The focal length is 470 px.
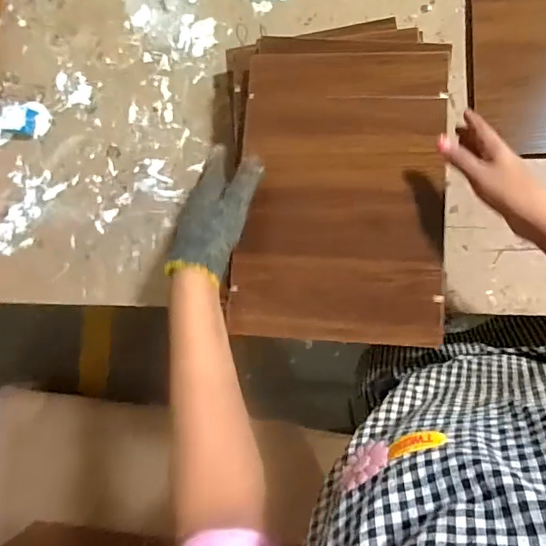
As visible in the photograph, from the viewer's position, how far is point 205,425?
45.2cm

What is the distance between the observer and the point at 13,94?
785 mm

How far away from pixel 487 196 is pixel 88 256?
570 mm

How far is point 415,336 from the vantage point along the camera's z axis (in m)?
0.48

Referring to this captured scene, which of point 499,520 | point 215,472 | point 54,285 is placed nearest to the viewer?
point 499,520

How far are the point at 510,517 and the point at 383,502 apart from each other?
7.5 cm

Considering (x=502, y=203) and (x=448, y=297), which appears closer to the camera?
(x=502, y=203)

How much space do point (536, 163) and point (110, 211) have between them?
59.8cm

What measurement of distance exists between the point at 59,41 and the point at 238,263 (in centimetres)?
50.9

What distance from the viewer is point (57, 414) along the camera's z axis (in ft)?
5.44

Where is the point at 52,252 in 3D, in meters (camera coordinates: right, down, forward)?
(-0.312, -0.039, 0.769)

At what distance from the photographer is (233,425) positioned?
0.46 metres

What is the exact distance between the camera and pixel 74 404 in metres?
1.66

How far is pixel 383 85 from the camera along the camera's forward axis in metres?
0.51

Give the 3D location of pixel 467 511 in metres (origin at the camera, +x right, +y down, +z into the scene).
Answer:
(0.105, 0.125, 0.246)

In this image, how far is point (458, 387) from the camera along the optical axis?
1.398ft

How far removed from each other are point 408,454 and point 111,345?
5.176 ft

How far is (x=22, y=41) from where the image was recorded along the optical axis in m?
0.79

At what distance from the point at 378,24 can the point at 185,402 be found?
19.75 inches

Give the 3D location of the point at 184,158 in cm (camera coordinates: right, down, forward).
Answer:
(-11.9, -17.1, 70.0)

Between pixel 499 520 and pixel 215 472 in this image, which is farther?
pixel 215 472

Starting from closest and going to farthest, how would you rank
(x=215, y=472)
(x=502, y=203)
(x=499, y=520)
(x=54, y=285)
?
(x=499, y=520)
(x=502, y=203)
(x=215, y=472)
(x=54, y=285)
